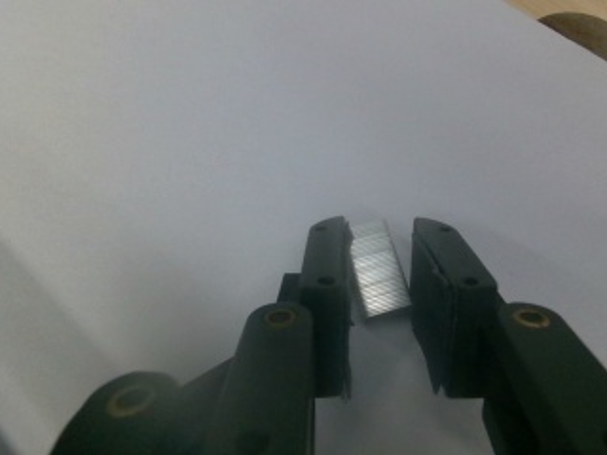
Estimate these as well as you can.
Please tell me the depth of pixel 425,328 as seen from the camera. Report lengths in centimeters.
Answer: approximately 8.1cm
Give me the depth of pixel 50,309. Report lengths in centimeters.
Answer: approximately 11.8cm
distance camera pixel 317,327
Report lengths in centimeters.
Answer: approximately 7.1cm
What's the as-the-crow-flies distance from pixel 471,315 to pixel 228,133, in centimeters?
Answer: approximately 9.4cm
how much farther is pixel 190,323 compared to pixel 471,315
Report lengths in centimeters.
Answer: approximately 4.6cm
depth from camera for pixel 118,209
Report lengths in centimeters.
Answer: approximately 12.6cm
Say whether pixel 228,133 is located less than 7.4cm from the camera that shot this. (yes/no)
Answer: no
